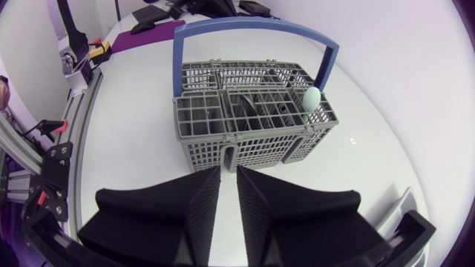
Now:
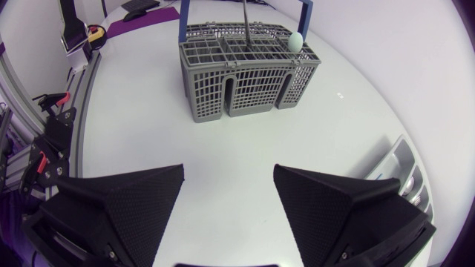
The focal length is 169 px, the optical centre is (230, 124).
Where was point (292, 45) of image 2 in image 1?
[307, 103]
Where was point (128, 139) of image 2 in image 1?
[124, 184]
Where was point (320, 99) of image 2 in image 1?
[330, 148]
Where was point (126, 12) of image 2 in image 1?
[136, 22]
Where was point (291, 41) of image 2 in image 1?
[306, 99]
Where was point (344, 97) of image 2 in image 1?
[356, 142]
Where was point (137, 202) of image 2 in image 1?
on the gripper
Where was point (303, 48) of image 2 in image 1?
[321, 103]
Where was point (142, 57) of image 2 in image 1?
[143, 84]
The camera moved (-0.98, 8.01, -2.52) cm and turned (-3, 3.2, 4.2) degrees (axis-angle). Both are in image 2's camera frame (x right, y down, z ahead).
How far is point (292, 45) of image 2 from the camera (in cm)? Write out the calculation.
Same point in image 1: (307, 103)
Lens distortion: too large to triangulate
Estimated depth ≈ 23.6 cm
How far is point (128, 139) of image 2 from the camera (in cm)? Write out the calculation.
Same point in image 1: (124, 184)
Lens distortion: too large to triangulate
Estimated depth ≈ 25.8 cm
